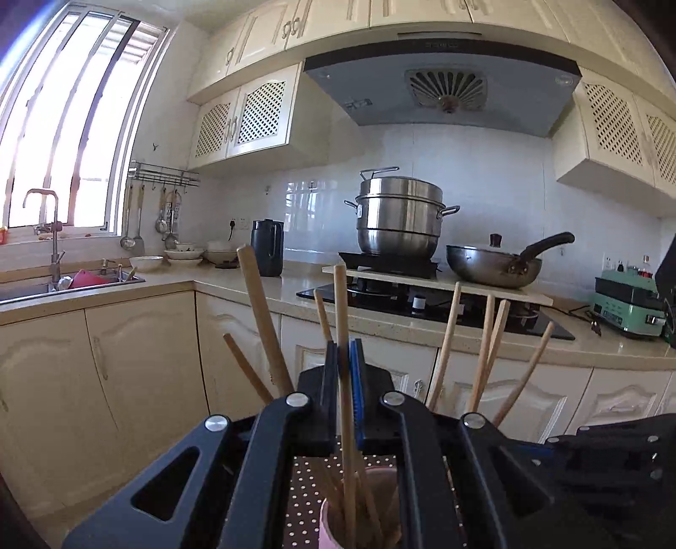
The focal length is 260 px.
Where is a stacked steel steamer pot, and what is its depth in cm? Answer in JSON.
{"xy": [399, 213], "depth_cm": 70.8}
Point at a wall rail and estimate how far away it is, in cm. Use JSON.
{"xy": [162, 173], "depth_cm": 107.3}
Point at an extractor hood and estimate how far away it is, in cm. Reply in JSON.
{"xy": [439, 91], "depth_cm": 69.2}
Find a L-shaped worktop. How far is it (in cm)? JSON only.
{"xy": [237, 291], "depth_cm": 73.6}
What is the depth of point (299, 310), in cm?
64.4
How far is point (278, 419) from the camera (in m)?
0.070
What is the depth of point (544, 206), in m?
0.800
